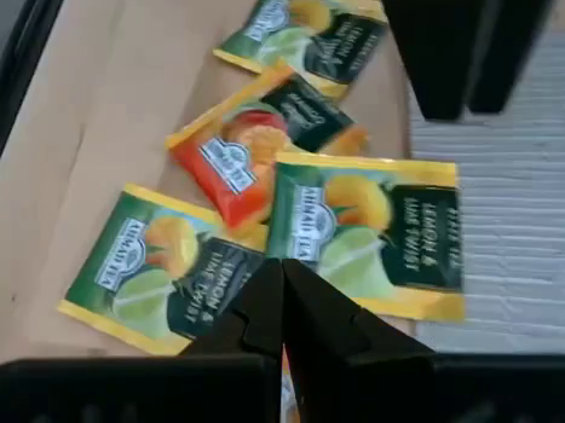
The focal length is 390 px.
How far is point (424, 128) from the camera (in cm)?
17.7
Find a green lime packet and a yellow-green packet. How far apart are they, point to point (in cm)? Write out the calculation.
Green lime packet: at (167, 270), depth ≈ 17.2 cm
Yellow-green packet: at (364, 221), depth ≈ 16.2 cm
Difference across the image ≈ 8.6 cm
Depth difference = 17.2 − 16.2 = 1.0 cm
Straight-line distance = √(difference across the image² + depth difference²) = √(8.6² + 1.0²) = 8.7 cm
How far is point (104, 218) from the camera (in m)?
0.193
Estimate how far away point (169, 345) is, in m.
0.159
